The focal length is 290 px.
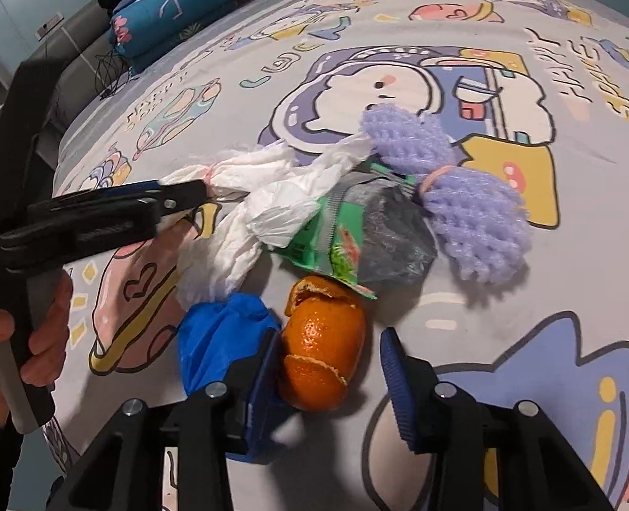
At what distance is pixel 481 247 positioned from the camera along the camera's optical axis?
0.353 feet

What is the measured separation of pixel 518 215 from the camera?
101 mm

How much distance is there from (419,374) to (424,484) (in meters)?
0.064

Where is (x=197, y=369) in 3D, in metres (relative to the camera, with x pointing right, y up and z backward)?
(-0.058, -0.055, -0.125)

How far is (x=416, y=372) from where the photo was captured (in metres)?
0.090

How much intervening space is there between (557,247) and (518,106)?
0.449 ft

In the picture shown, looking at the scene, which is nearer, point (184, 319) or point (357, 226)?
point (357, 226)

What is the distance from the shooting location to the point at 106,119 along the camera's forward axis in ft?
2.275

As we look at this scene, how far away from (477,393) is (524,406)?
0.155 feet

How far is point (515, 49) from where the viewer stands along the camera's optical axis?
0.690ft

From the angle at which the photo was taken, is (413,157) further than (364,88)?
No

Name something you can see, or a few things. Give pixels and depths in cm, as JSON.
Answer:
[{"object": "orange peel", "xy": [322, 349], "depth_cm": 11.3}]

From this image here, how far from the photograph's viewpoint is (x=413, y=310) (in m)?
0.136

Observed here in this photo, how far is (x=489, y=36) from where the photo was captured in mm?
237

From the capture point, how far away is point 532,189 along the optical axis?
140 mm

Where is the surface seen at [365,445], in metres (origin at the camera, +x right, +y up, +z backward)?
(0.022, -0.088, -0.111)

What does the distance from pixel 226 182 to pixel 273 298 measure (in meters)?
0.102

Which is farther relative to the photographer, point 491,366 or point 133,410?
point 491,366
